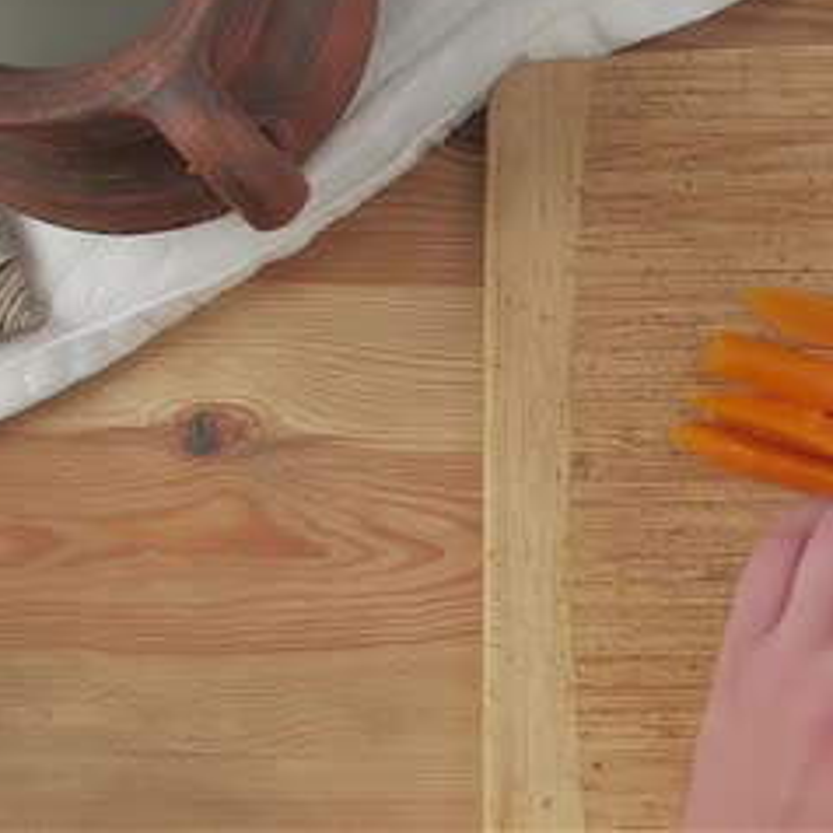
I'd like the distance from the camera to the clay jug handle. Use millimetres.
792 millimeters

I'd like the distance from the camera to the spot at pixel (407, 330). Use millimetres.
922 millimeters

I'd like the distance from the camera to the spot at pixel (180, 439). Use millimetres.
922 millimeters

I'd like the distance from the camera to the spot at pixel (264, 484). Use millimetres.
920 millimeters

